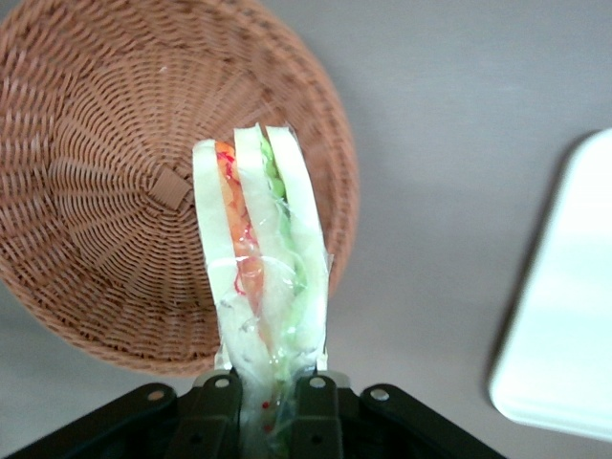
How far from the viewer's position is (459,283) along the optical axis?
0.323 m

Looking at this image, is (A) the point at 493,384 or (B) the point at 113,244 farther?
(A) the point at 493,384

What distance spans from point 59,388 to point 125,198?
229 mm

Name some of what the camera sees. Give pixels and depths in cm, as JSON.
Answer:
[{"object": "bare counter", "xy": [449, 143], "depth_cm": 29.5}, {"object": "basket", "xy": [115, 191], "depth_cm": 30.4}, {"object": "tray", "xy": [564, 325], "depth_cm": 32.4}]

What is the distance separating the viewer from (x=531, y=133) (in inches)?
11.36

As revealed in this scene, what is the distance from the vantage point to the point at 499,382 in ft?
1.114

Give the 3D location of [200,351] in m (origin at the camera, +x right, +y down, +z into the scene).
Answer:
(-0.088, 0.095, 0.302)

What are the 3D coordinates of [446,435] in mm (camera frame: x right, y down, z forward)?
(34, 50, 91)

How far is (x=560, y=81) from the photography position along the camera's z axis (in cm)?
27.8

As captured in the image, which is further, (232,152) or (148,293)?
(148,293)

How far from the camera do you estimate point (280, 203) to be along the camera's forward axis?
5.34 inches

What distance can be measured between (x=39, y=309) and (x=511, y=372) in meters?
0.408

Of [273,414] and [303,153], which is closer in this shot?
[273,414]

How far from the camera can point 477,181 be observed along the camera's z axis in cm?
30.1

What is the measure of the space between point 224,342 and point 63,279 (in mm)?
261

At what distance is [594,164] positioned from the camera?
0.289m

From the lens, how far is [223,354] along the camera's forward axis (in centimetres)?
12.6

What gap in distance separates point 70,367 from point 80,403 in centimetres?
4.2
